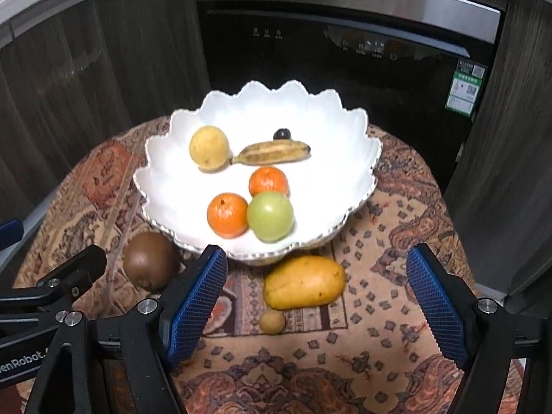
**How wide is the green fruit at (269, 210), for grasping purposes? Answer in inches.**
1.8

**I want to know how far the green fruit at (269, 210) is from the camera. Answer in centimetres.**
27.0

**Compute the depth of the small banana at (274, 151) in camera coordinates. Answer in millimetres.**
362

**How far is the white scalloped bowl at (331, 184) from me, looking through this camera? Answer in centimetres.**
34.9

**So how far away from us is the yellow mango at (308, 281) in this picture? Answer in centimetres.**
23.5

